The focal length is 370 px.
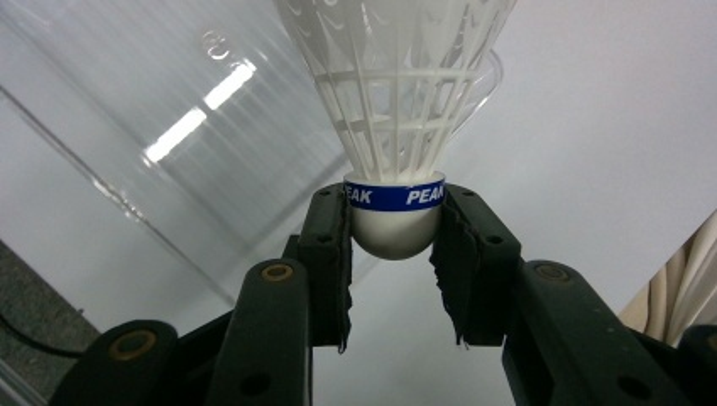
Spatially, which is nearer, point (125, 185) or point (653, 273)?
point (125, 185)

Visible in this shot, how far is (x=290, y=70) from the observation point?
0.22 meters

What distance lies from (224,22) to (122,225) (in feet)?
0.44

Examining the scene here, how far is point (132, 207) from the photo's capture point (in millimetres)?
217

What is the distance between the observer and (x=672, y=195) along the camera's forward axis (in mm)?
259

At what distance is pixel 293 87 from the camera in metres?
0.22

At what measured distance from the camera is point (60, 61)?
0.21 metres

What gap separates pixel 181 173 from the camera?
21.9cm

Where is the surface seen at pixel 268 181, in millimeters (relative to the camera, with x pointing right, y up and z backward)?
(-55, 13, -225)

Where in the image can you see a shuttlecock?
(398,127)

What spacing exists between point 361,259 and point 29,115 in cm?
21.0

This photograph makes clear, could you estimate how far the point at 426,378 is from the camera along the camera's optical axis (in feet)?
0.79

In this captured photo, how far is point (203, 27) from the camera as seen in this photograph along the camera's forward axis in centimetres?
21.7

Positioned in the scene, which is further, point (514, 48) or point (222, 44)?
point (514, 48)

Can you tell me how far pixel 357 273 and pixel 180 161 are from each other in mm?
127

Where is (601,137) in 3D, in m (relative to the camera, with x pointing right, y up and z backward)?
(0.167, 0.045, -0.251)

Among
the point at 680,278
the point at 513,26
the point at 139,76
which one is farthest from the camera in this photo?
the point at 680,278

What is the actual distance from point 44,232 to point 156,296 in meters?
0.07
